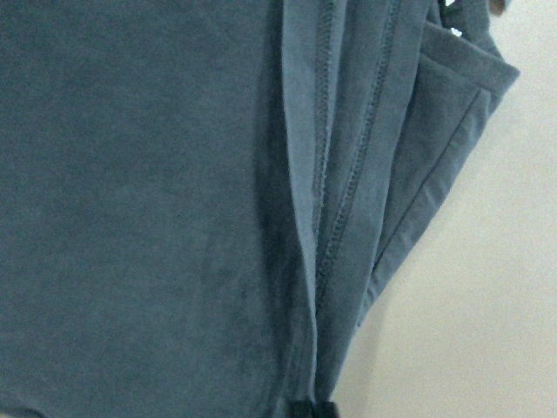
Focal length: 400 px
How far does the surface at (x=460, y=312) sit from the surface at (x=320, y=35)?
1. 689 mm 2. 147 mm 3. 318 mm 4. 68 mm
2
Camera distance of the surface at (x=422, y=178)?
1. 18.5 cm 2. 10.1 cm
1
